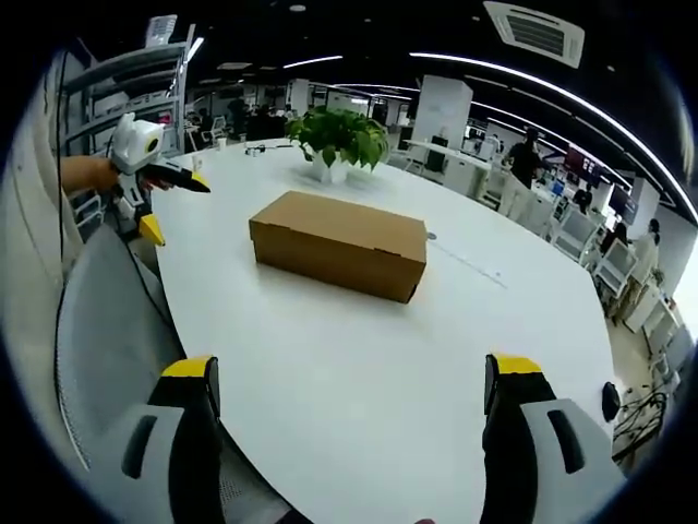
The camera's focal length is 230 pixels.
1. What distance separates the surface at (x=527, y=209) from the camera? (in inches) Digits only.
83.6
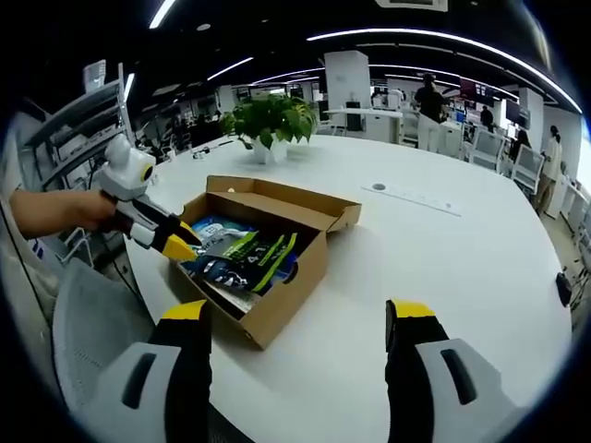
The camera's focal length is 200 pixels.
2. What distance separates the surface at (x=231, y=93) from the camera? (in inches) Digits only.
213.2
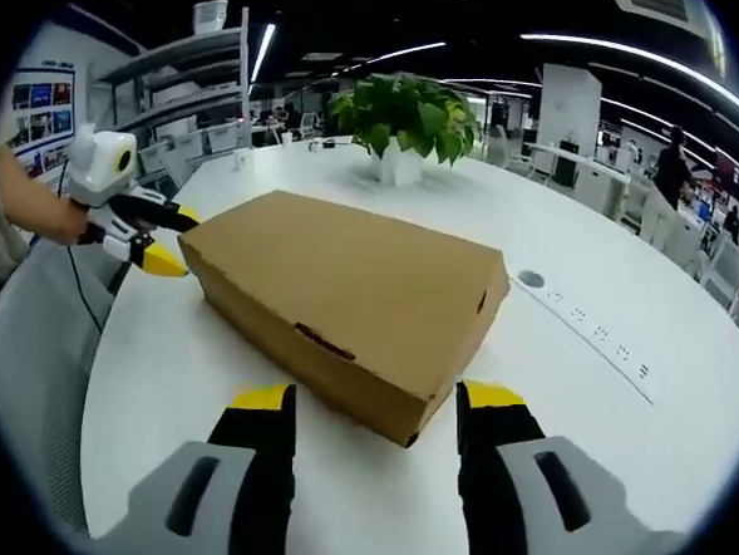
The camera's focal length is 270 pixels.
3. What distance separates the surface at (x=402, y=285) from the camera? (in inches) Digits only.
6.5
